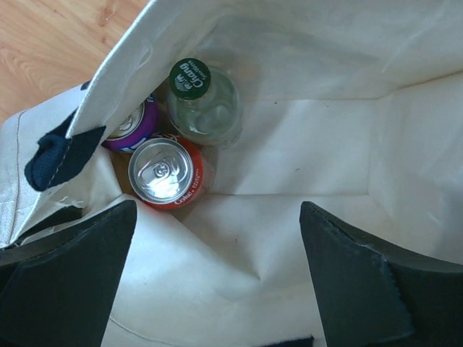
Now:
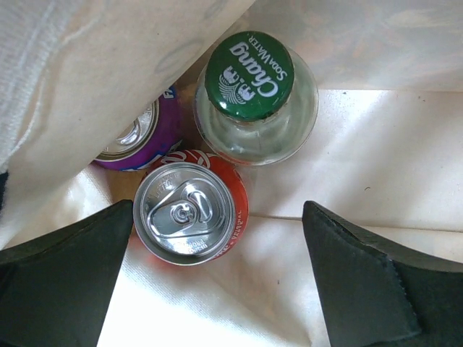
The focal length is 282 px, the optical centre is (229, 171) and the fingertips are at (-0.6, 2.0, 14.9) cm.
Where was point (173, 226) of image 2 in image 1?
[154, 179]
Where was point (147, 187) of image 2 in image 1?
[138, 156]
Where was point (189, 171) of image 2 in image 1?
[164, 144]
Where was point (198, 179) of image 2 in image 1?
[170, 149]
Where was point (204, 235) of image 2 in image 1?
[174, 184]
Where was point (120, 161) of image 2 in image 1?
[119, 140]
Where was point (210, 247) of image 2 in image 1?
[178, 192]
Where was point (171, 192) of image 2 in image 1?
[153, 158]
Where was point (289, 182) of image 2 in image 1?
[242, 168]
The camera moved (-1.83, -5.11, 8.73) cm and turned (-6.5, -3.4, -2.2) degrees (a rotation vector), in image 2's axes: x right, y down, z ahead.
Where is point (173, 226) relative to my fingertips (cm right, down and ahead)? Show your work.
In image 1: (154, 179)
Lens distortion: small
Without the rotation = (154, 179) rotated by (6.5, 3.4, 2.2) degrees = (172, 145)
Parallax in y = 145 - 226 = -81 px
Pixels from centre = 145 - 171 = -26 px
Depth = (focal length · move down - pixels from centre · move ahead) / parallax = (282 · (-5.11) - (-26) · 8.73) / (-81) = (-1441.02 - (-226.98)) / (-81) = -1214.04 / (-81) = 15.0 cm
Right of the camera = (x - centre x) · depth / focal length = (173 - 229) · 15.0 / 282 = -3.0 cm
Down from the camera = (y - centre y) · depth / focal length = (226 - 171) · 15.0 / 282 = 2.9 cm
Offset = (right, down, depth) - fingertips = (-3.0, 2.9, 15.0) - (-0.6, 2.0, 14.9) = (-2.4, 0.9, 0.1) cm
If I closed now, would that point be between the fingertips? maybe
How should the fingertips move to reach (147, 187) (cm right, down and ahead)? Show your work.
In image 1: (138, 156)
Lens distortion: small
Without the rotation = (138, 156) rotated by (6.5, 3.4, 2.2) degrees = (156, 121)
Parallax in y = 121 - 187 = -66 px
Pixels from centre = 121 - 171 = -50 px
Depth = (focal length · move down - pixels from centre · move ahead) / parallax = (282 · (-5.11) - (-50) · 8.73) / (-66) = (-1441.02 - (-436.5)) / (-66) = -1004.52 / (-66) = 15.2 cm
Right of the camera = (x - centre x) · depth / focal length = (147 - 229) · 15.2 / 282 = -4.4 cm
Down from the camera = (y - centre y) · depth / focal length = (187 - 171) · 15.2 / 282 = 0.9 cm
Offset = (right, down, depth) - fingertips = (-4.4, 0.9, 15.2) - (-0.6, 2.0, 14.9) = (-3.8, -1.1, 0.3) cm
If I closed now, would that point be between the fingertips? maybe
